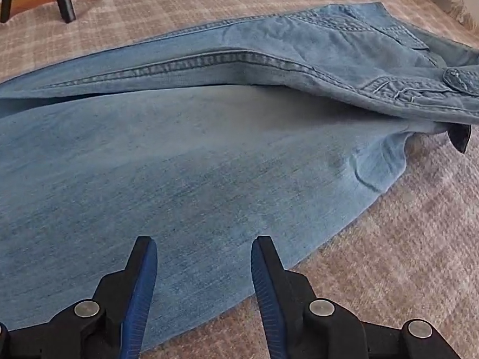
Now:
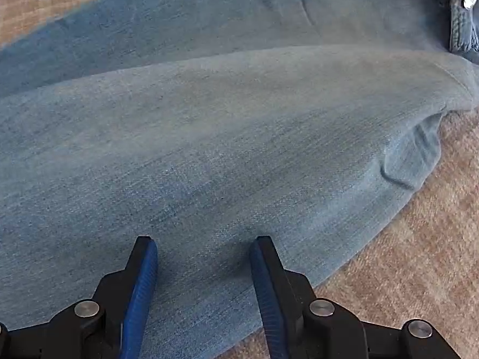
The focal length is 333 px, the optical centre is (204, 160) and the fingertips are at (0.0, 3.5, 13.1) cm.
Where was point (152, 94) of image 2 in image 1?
[172, 111]
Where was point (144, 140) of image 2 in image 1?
[166, 146]
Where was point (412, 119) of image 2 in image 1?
[381, 136]
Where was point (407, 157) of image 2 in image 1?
[376, 166]
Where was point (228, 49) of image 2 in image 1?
[236, 79]
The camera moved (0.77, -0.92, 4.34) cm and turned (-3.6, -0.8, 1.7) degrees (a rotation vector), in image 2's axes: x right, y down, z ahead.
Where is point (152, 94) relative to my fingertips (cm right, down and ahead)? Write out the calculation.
Match in image 1: (172, 111)
Lens distortion: small
With the camera's turn undone = (172, 111) rotated by (3.6, 0.8, -1.7) degrees = (175, 90)
Shift in x = 175 - 152 = 23 px
Pixels from centre = 175 - 204 = -29 px
Depth = (focal length * move right - pixels from centre * move ahead) / shift = (333 * 0.77 - (-29) * 4.34) / 23 = (256.41 - (-125.86)) / 23 = 382.27 / 23 = 16.6 cm
Right of the camera ≈ -2.7 cm
Down from the camera ≈ -3.4 cm
Offset = (right, down, depth) - fingertips = (-2.7, -3.4, 16.6) - (0.0, 3.5, 13.1) = (-2.7, -6.9, 3.5) cm
If I closed now, would that point be between the fingertips? no
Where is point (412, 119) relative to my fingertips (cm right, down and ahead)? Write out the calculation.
Match in image 1: (381, 136)
Lens distortion: too large to triangulate
Estimated depth ≈ 14.7 cm
Right of the camera ≈ 10.8 cm
Down from the camera ≈ -2.1 cm
Offset = (right, down, depth) - fingertips = (10.8, -2.1, 14.7) - (0.0, 3.5, 13.1) = (10.8, -5.6, 1.6) cm
If I closed now, would that point be between the fingertips? no
